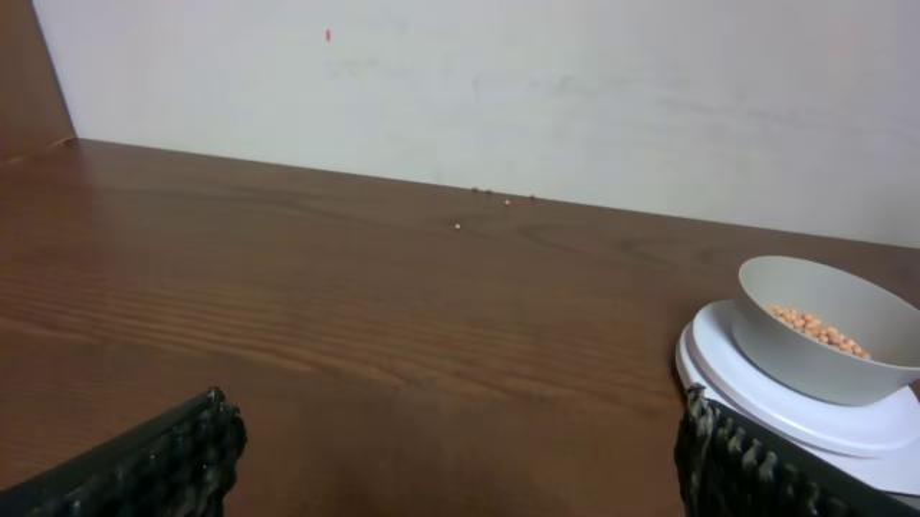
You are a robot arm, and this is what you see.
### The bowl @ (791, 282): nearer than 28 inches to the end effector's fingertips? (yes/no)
yes

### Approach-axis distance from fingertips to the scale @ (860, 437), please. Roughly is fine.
roughly 5 inches

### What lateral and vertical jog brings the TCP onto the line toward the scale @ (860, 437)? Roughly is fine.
right by 9 inches; down by 6 inches

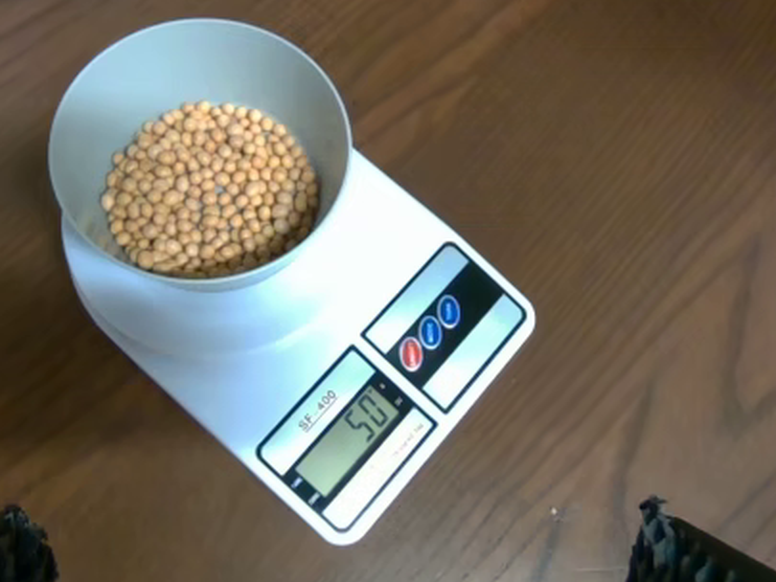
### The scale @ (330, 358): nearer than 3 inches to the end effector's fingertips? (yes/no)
no

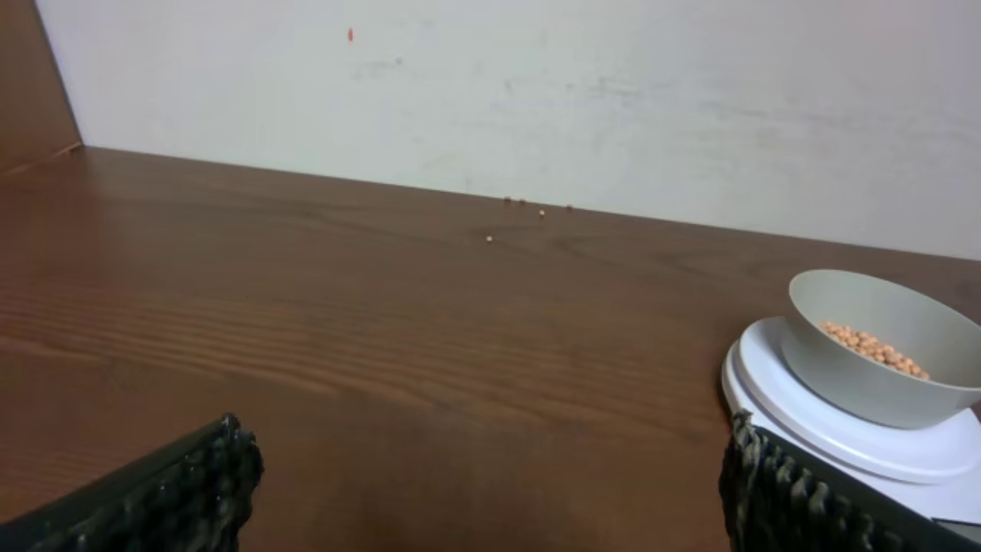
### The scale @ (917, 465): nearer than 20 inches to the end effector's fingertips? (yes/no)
yes

